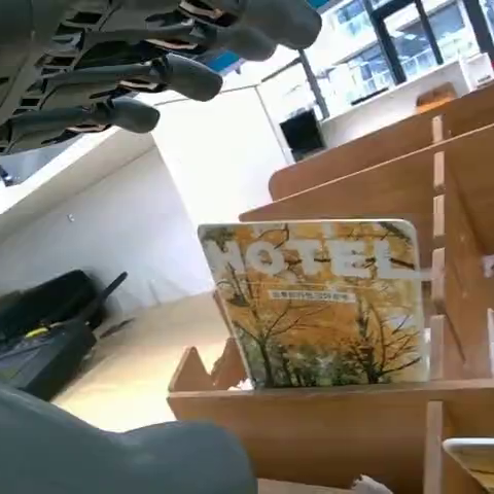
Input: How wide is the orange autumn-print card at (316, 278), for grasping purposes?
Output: 56 mm.
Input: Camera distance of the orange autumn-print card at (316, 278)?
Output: 120 mm.
